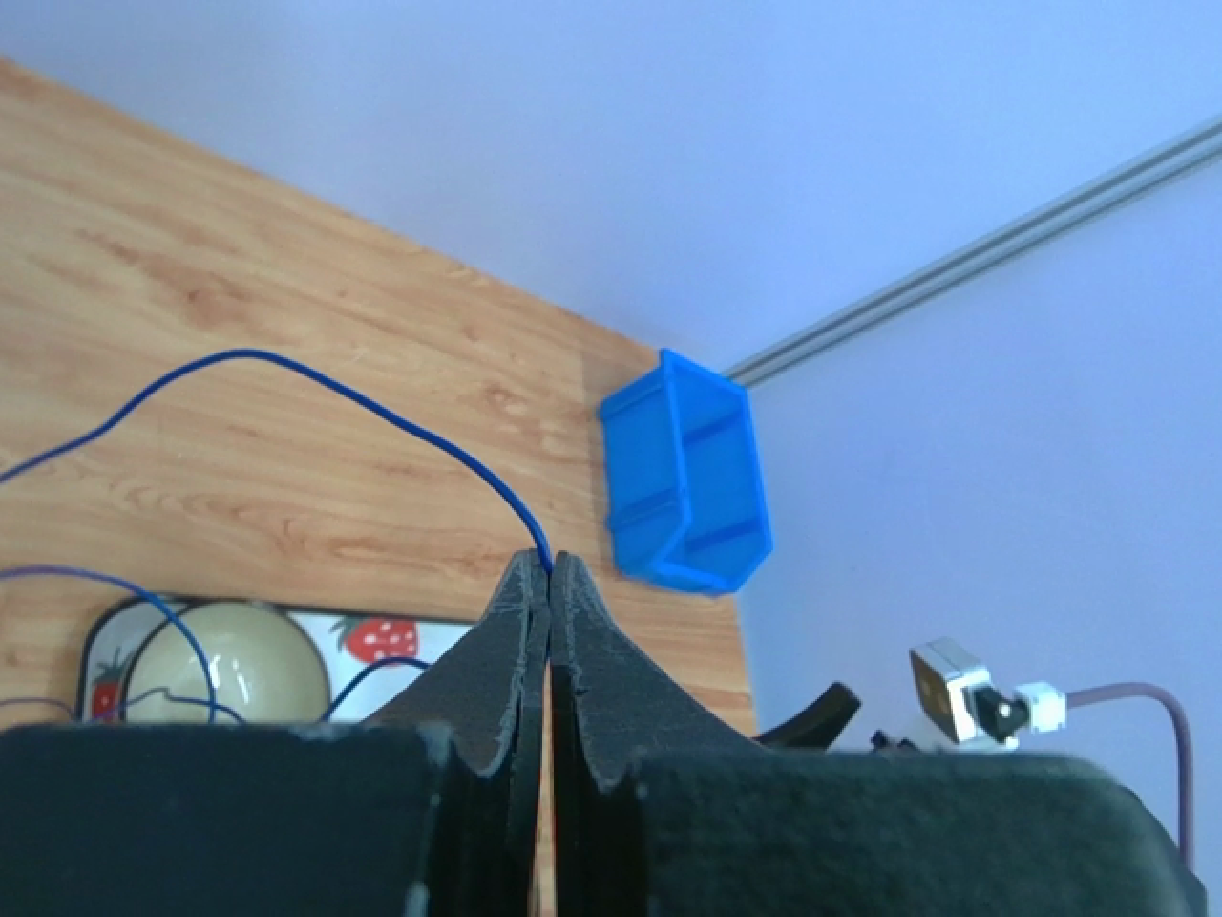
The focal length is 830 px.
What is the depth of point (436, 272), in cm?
86.3
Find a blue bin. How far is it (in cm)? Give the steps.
Position in the image: (686, 520)
Edges: (660, 358), (699, 590)
Size in pixels = √((699 − 660)² + (590 − 358)²) = 235 px
Real size ≈ 25.6 cm
Distance = focal length × real size ÷ size in pixels = 830 × 25.6 ÷ 235 = 90.4 cm
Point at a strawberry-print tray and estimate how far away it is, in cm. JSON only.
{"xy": [352, 639], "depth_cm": 64.4}
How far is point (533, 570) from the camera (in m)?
0.132
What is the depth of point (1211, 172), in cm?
80.2
